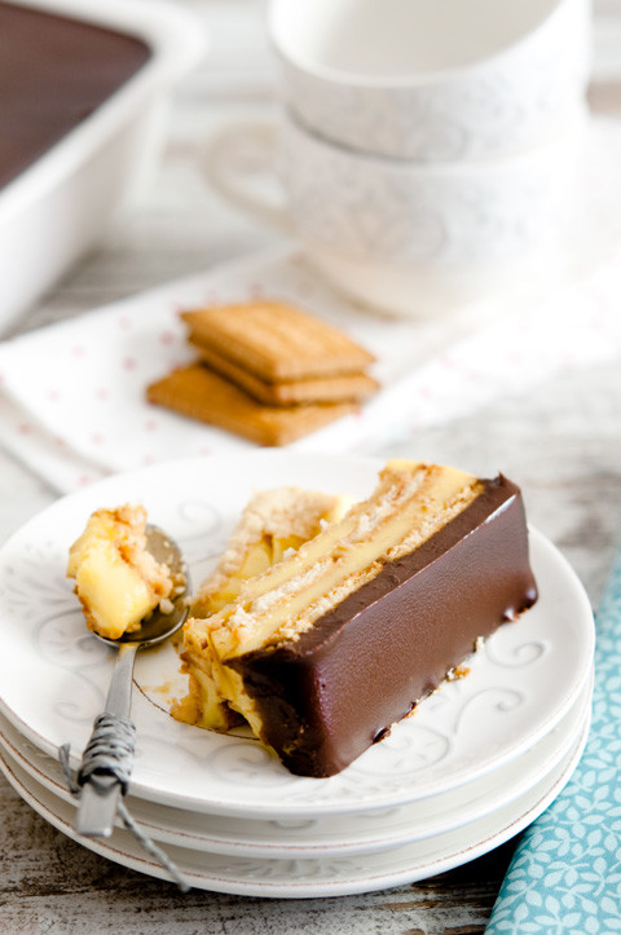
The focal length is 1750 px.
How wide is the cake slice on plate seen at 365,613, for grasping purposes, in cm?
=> About 4.3 cm across.
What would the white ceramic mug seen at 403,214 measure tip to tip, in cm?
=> Estimated 10.8 cm.
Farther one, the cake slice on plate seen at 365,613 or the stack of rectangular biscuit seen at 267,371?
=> Farther: the stack of rectangular biscuit
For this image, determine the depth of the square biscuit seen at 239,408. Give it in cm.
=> 52.2 cm from the camera.
